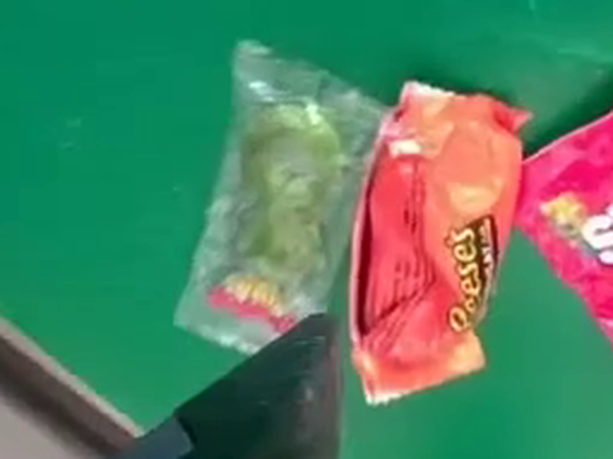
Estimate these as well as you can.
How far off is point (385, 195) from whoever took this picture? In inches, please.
7.3 inches
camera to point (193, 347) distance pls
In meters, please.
0.228 meters
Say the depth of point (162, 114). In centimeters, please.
19.8 centimeters
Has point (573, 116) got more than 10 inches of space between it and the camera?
no
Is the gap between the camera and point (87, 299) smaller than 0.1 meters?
no
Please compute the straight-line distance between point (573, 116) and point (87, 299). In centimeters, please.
13.9 centimeters
